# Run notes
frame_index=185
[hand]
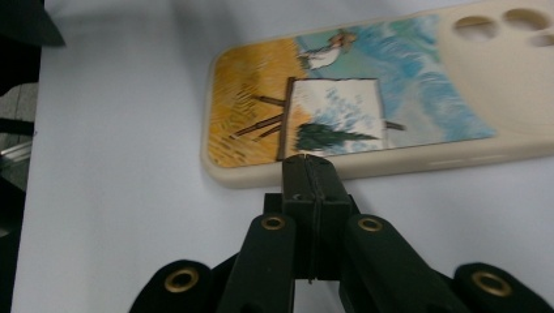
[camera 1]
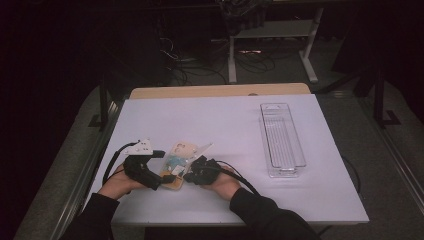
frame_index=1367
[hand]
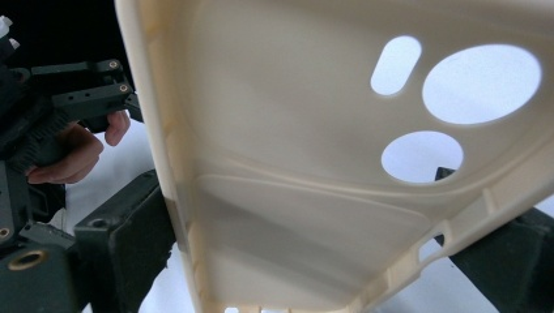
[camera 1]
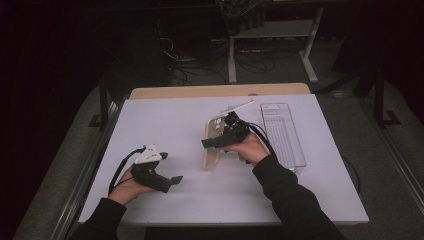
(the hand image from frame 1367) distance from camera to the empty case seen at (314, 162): 7.3 cm
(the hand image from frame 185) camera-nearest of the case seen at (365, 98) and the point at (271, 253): the point at (271, 253)
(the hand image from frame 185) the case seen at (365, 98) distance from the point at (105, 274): 13.3 cm
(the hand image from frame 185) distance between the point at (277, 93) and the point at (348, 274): 8.7 cm
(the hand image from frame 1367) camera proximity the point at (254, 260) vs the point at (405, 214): the point at (405, 214)
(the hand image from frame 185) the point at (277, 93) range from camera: 13.0 cm
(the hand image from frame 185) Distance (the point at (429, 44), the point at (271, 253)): 12.5 cm
